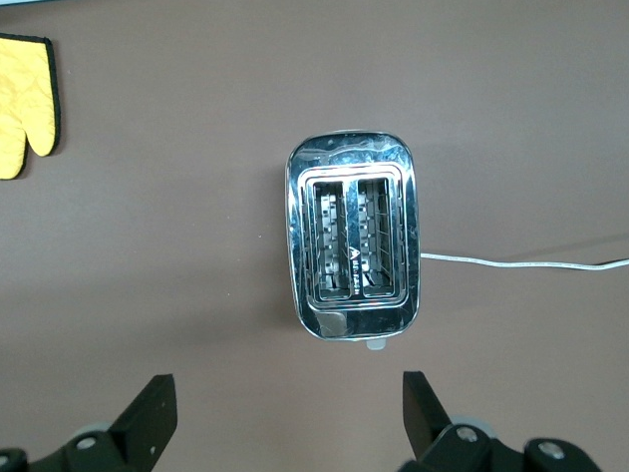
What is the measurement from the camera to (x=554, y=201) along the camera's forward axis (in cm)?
61.9

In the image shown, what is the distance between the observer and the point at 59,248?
0.635 metres

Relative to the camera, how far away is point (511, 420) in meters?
0.650

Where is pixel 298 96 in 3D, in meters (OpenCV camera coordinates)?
(-0.025, -0.221, 0.612)

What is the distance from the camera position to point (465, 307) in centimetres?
63.6

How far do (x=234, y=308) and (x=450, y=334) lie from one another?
0.361 meters

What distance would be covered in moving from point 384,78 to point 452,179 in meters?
0.193

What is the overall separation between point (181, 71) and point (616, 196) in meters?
0.726

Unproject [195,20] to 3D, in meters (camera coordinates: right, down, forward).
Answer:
(-0.187, -0.339, 0.604)

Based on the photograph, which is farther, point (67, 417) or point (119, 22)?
point (67, 417)

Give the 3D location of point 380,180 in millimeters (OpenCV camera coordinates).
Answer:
(79, -68, 467)

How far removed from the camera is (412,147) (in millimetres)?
616

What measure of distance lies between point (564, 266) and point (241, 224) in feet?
1.752

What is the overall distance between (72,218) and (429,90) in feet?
2.014

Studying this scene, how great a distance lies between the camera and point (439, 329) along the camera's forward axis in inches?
25.17

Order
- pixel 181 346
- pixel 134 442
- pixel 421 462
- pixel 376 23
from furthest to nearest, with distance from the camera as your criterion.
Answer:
1. pixel 181 346
2. pixel 376 23
3. pixel 134 442
4. pixel 421 462

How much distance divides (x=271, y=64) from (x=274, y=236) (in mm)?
273

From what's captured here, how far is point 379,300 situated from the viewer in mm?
460

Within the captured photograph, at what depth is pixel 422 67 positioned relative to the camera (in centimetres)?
60.6

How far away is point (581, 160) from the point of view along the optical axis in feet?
2.012

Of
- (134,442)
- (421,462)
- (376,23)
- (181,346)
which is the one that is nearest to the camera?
(421,462)

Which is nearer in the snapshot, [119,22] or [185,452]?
[119,22]

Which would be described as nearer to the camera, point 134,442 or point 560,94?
point 134,442
